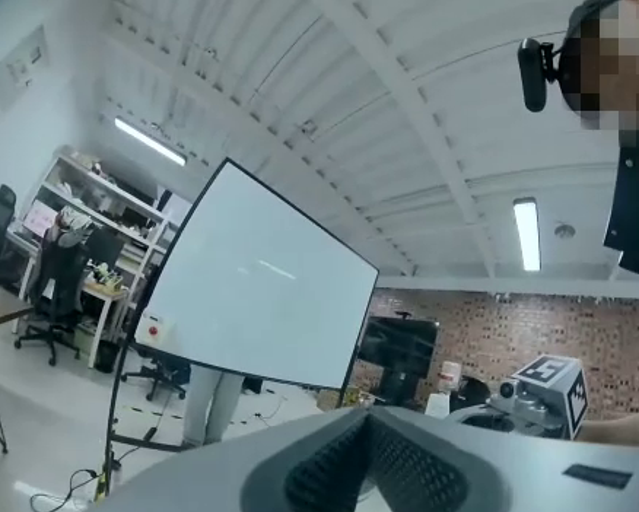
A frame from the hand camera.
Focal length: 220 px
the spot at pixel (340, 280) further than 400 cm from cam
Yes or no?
No.
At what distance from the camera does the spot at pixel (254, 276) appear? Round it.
~126 cm.
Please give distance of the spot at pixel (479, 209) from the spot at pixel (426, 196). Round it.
~75 cm.
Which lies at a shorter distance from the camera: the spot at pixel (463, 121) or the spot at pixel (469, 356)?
The spot at pixel (463, 121).
